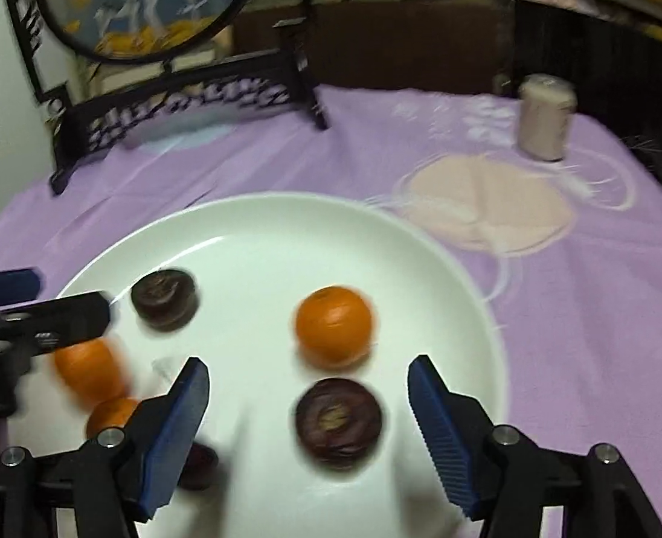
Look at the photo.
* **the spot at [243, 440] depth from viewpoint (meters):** 0.157
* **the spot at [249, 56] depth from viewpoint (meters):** 0.427
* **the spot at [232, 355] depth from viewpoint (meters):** 0.193
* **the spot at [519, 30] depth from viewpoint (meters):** 0.753
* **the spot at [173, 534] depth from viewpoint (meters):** 0.120
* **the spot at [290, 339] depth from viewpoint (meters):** 0.200
